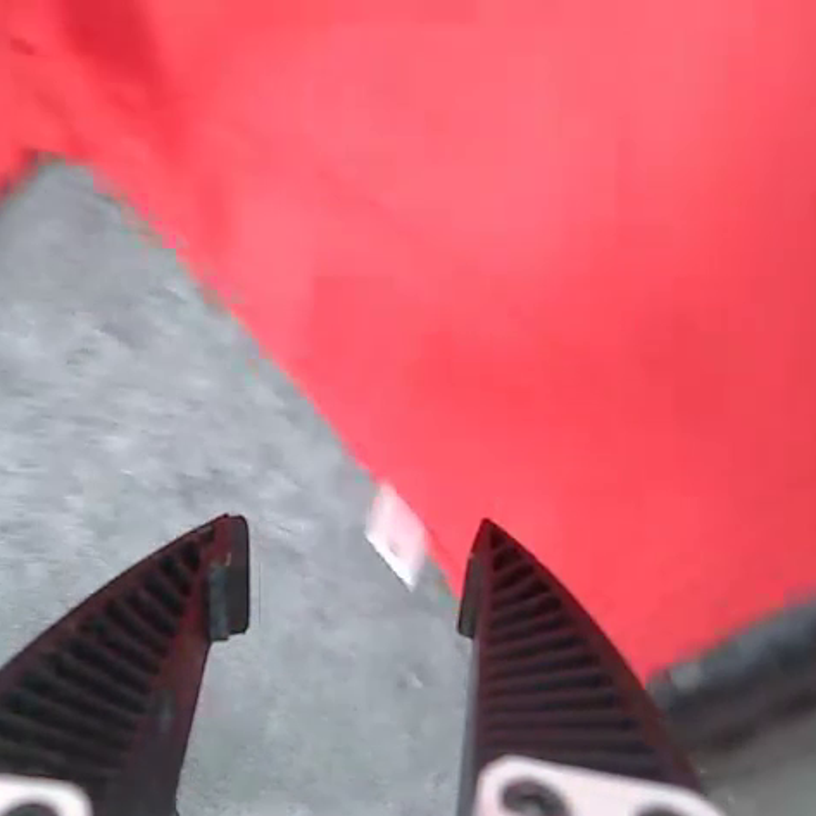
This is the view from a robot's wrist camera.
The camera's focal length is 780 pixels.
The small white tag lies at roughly 20 centimeters from the camera.
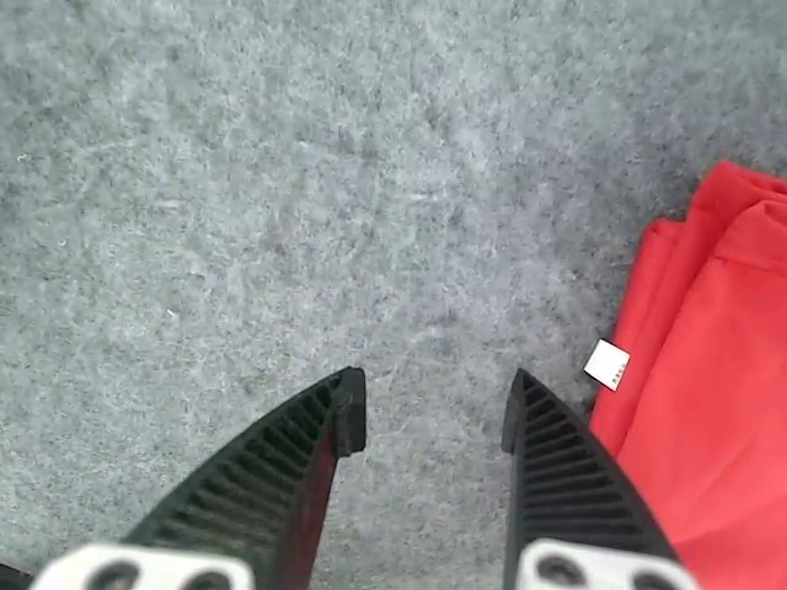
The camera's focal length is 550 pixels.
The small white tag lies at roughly 21 centimeters from the camera.
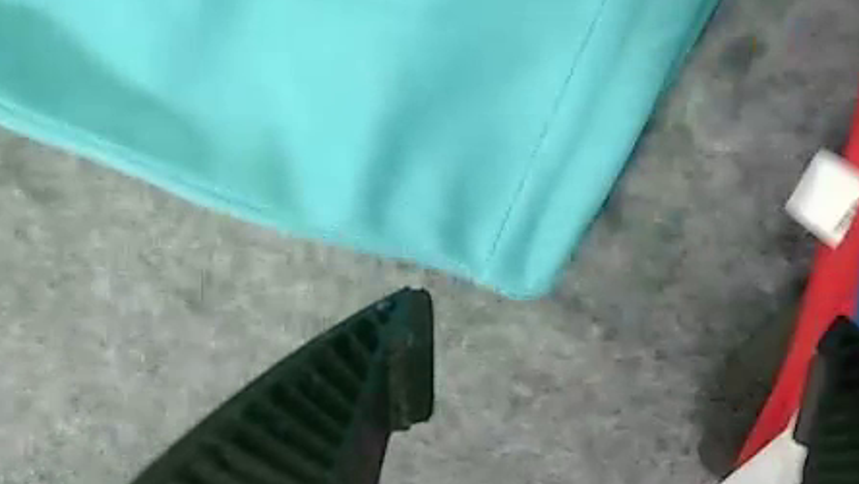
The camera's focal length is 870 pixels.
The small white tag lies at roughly 18 centimeters from the camera.
